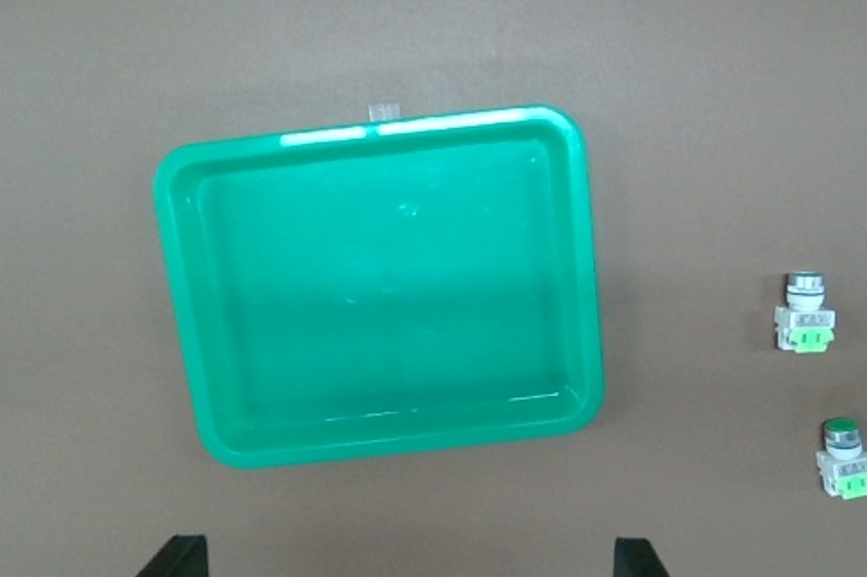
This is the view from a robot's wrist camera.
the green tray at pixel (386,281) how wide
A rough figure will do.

33 centimetres.

